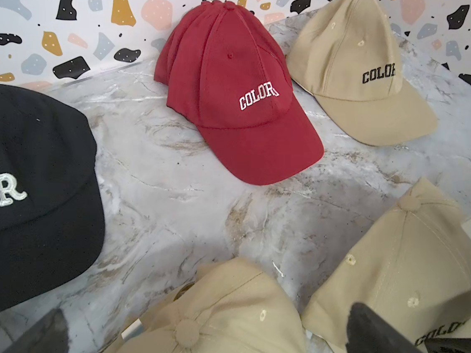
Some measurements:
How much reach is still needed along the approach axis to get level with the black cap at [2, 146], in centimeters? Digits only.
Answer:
20
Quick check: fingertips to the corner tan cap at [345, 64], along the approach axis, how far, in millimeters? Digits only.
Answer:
391
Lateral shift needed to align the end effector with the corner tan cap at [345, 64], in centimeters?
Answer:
right 22
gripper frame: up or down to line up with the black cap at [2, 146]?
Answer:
down
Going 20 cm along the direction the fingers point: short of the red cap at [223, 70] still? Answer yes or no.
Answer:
yes
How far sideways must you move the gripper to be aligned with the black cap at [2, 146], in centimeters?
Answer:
left 21
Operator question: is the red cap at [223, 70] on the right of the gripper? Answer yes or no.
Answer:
yes
